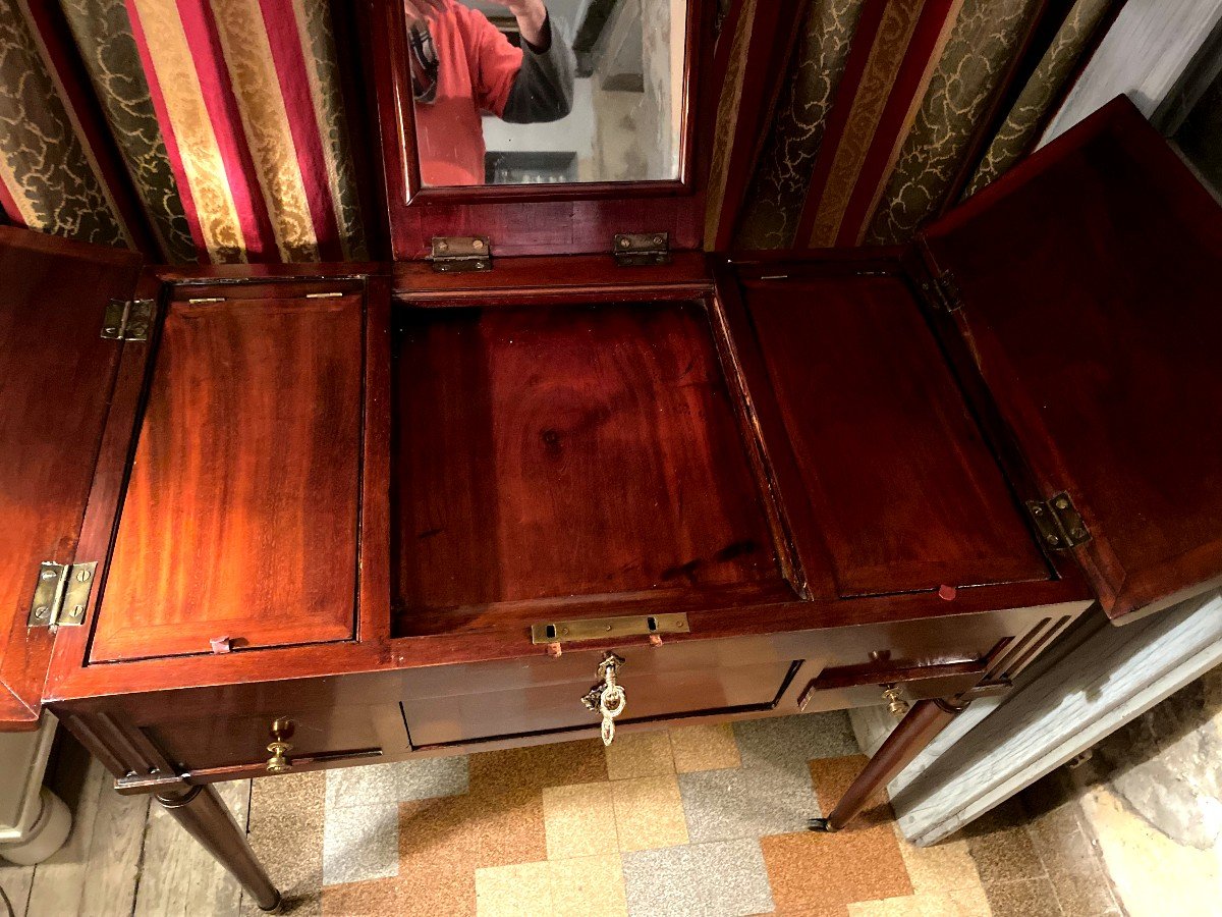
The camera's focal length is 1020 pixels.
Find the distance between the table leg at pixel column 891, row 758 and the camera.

96.5cm

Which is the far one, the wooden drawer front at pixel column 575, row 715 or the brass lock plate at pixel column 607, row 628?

The wooden drawer front

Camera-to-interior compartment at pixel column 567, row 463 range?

76.0cm

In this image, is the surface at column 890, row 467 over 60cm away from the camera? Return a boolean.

True

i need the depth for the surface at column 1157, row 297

73.1cm

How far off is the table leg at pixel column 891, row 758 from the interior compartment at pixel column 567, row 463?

45.9cm

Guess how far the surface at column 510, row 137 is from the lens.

77.1cm

